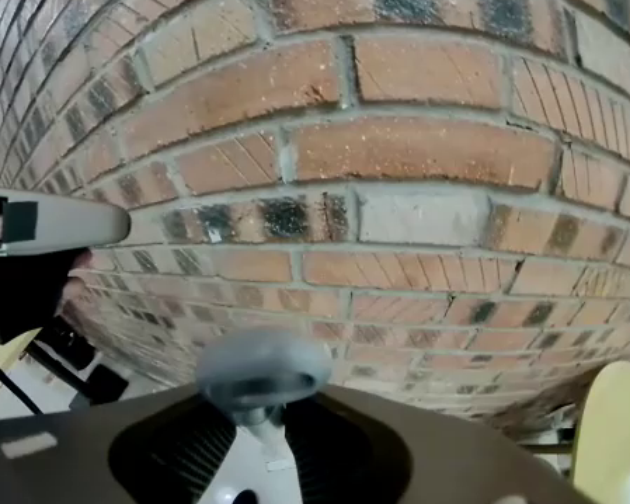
Q: Guess how far the spot at (407, 108) is from the lens. Report lengths in centimetres. Leave out the unit.
A: 14.4
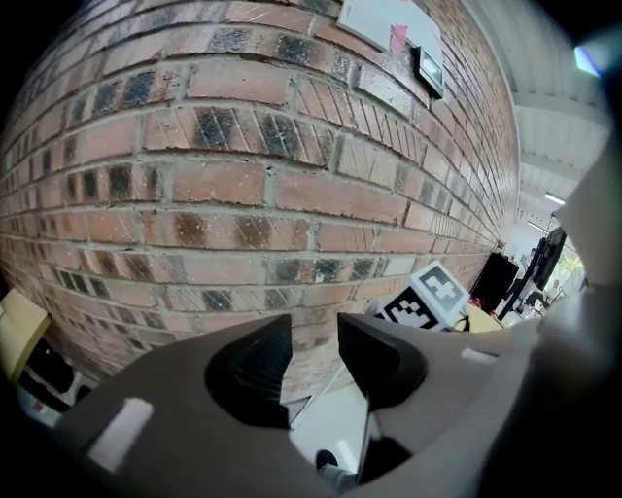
Q: Guess how far the spot at (295, 215) is from the lens. Report lengths in centimetres. Leave out the unit.
A: 19.2
